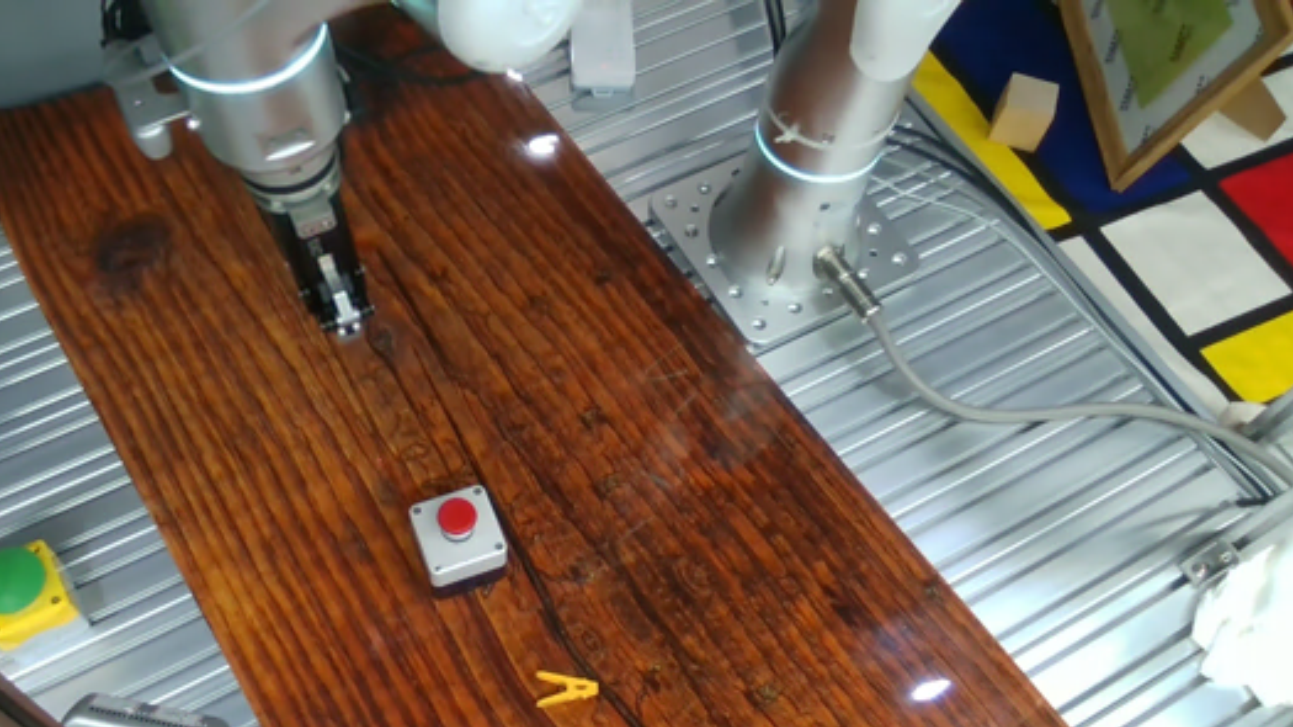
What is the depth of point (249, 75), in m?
0.66
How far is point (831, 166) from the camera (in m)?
1.06
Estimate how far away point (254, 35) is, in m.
0.64
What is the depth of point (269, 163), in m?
0.72
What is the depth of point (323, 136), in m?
0.73
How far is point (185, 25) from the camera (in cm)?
62.9
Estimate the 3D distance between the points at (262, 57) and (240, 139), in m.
0.07
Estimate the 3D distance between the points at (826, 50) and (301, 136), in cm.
48.5
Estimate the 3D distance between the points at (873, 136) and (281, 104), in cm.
58.3
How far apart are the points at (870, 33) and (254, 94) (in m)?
0.51
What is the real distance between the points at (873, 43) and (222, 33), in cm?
54.2
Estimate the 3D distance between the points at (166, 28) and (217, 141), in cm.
8.9
